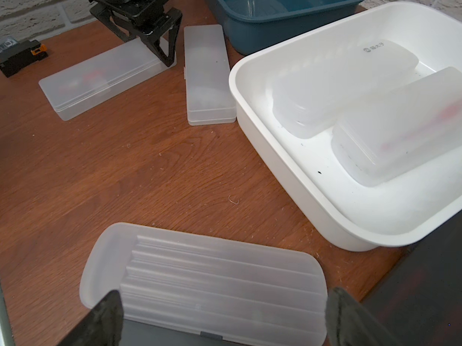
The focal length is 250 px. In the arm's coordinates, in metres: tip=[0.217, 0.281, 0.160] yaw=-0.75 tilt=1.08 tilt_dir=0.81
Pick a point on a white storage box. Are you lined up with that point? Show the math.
White storage box: pixel (388, 214)
Where the gripper would land if lowered vertically: (223, 330)
Gap right in the image ≈ 0.179 m
Gap up in the image ≈ 0.101 m
Image right, in the arm's axes = (cos(yaw), sin(yaw)) = (cos(-0.75), sin(-0.75)) = (0.732, -0.682)
Image up, in the arm's axes = (-sin(yaw), cos(yaw)) = (0.682, 0.732)
Move = gap right × image right + gap up × image up = 0.179 × (0.732, -0.682) + 0.101 × (0.682, 0.732) = (0.200, -0.048) m
Goal = tip + move = (0.217, 0.281) + (0.200, -0.048) = (0.417, 0.233) m
Distance to move = √(0.200² + (-0.048)²) = 0.206 m
Lined up (within 0.02 m)? 0.206 ≥ 0.02, so no
